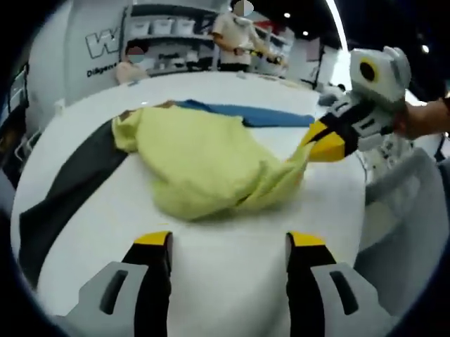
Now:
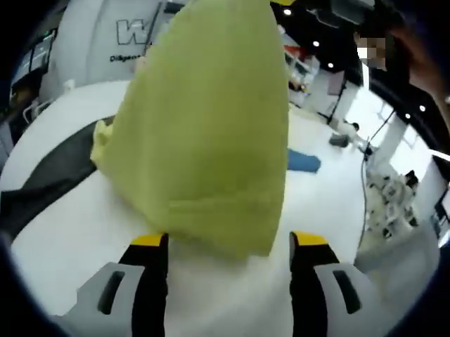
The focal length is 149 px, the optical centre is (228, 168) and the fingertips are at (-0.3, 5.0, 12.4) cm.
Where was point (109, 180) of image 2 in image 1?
[145, 160]
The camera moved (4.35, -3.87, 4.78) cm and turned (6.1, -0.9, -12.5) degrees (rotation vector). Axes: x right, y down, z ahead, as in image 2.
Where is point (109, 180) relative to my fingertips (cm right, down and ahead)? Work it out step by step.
Same point in image 1: (145, 160)
Lens distortion: too large to triangulate
Estimated depth ≈ 15.2 cm
Right of the camera ≈ -16.0 cm
Down from the camera ≈ 1.7 cm
Offset = (right, down, depth) − fingertips = (-16.0, 1.7, 15.2) − (-0.3, 5.0, 12.4) = (-15.7, -3.3, 2.8) cm
Would the fingertips close on that exact spot? no
